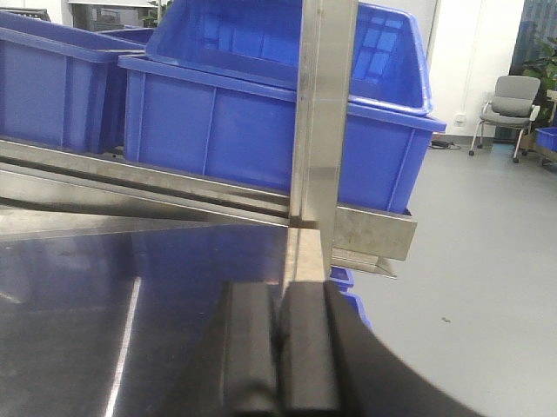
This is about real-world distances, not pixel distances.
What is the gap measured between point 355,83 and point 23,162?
0.651 meters

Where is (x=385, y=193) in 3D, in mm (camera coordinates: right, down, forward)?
(165, -2, 664)

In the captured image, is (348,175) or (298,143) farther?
(348,175)

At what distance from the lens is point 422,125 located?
61.9cm

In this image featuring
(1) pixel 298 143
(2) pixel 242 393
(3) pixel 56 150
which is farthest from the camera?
(3) pixel 56 150

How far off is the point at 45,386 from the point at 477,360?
1.589 m

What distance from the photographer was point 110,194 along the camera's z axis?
0.595m

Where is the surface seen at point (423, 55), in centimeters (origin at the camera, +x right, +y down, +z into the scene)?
(25.7, -24.6, 76.3)

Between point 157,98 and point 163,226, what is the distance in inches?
7.67

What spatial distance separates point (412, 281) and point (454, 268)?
0.977 ft

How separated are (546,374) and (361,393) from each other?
1778 mm

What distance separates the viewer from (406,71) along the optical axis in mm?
795

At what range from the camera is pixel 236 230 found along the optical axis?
1.858 ft

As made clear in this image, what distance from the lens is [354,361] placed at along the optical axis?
0.080 metres

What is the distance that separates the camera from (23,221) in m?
0.541

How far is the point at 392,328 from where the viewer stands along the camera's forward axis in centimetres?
168.9

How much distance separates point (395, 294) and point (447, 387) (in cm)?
55.1

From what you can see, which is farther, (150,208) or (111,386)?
(150,208)

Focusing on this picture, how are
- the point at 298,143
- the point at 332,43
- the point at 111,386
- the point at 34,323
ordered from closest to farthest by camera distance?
the point at 111,386 < the point at 34,323 < the point at 332,43 < the point at 298,143

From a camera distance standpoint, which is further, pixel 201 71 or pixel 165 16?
pixel 165 16

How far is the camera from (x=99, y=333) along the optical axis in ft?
1.147

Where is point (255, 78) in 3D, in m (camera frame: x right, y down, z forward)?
(-0.032, -0.168, 0.622)

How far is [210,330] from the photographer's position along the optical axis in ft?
0.311
